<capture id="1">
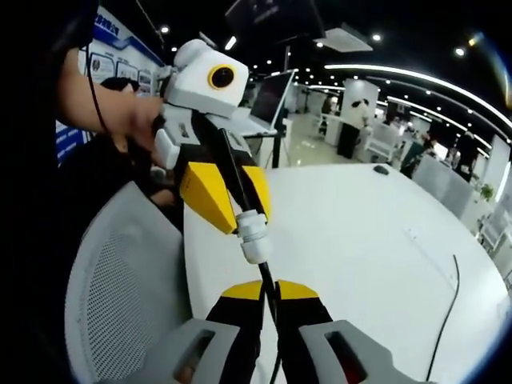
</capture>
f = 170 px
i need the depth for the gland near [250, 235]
around 98 mm
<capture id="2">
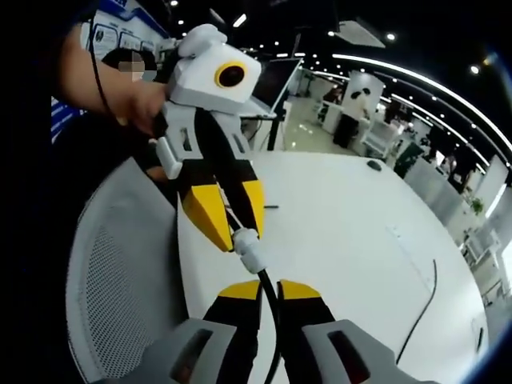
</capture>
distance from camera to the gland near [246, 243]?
around 113 mm
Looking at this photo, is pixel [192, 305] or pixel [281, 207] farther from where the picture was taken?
pixel [281, 207]
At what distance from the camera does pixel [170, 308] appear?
around 202 mm
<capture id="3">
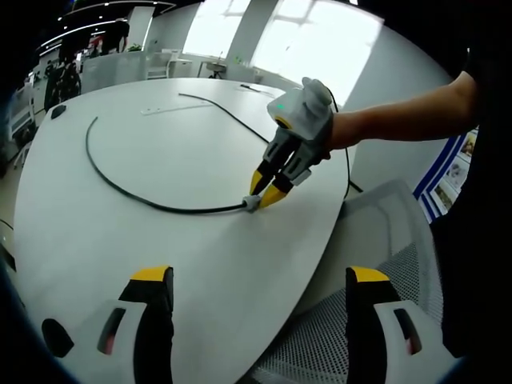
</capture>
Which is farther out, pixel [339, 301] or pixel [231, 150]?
pixel [231, 150]
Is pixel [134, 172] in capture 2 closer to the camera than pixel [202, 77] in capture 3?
yes
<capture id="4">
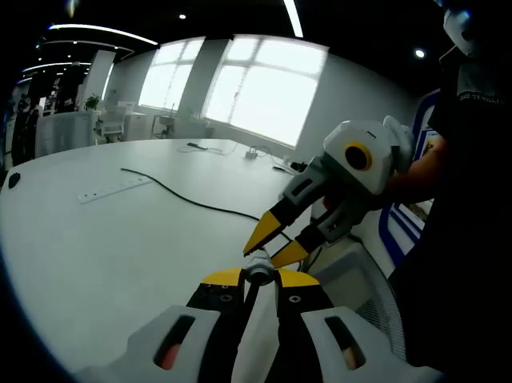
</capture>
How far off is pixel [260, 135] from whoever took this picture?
around 2547 mm
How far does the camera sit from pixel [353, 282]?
around 252 mm
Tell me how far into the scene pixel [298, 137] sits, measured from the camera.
around 2384 mm
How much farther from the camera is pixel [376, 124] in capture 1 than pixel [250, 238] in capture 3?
1953 mm
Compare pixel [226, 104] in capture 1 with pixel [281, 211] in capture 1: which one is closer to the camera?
pixel [226, 104] in capture 1
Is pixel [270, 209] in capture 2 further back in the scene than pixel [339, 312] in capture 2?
yes
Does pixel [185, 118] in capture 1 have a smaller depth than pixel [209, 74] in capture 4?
yes
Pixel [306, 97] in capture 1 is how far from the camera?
around 4997 mm
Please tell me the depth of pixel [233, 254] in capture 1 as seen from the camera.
around 315 mm
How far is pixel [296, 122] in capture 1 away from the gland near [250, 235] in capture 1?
around 5475 mm
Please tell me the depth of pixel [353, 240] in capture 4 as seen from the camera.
around 2371 mm
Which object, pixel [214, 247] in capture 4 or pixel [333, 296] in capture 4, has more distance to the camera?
pixel [214, 247] in capture 4
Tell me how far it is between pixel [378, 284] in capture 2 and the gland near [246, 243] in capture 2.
around 368 mm
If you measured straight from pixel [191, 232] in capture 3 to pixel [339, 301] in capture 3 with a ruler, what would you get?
around 221 mm
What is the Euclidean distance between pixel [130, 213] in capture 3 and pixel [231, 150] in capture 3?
around 268 mm
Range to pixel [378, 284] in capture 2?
around 287 mm
